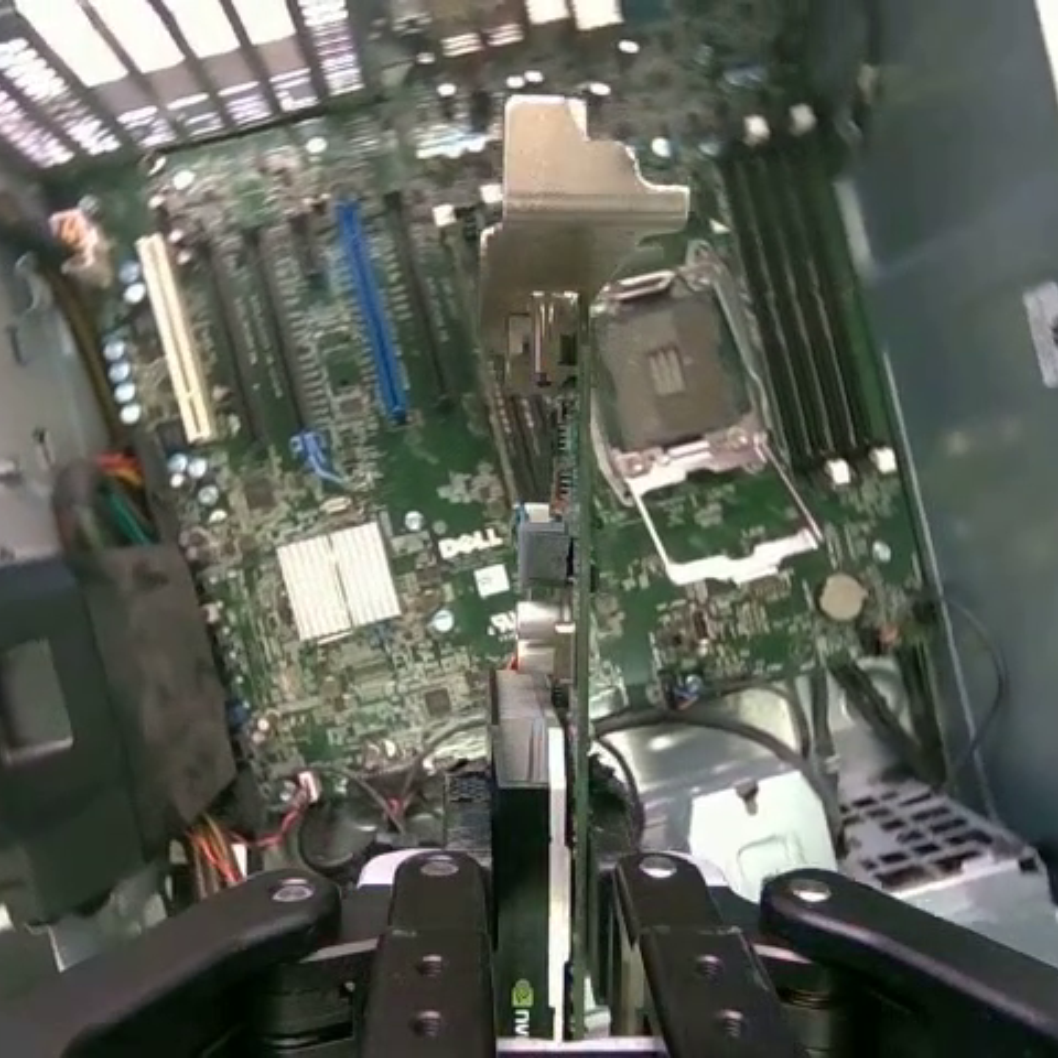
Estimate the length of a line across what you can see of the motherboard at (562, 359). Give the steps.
Actual size ≈ 30.9 cm
Edges: (154, 448), (856, 296)
Size in pixels = √((856 − 154)² + (448 − 296)²) = 718 px
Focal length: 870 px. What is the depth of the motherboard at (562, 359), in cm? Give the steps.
Depth = focal length × actual size / size in pixels = 870 × 30.9 / 718 = 37.4 cm
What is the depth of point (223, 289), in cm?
36.3
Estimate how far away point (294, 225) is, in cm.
36.3
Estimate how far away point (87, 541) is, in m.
0.301
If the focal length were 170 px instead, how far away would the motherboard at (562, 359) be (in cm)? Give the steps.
Depth = focal length × actual size / size in pixels = 170 × 30.9 / 718 = 7.3 cm
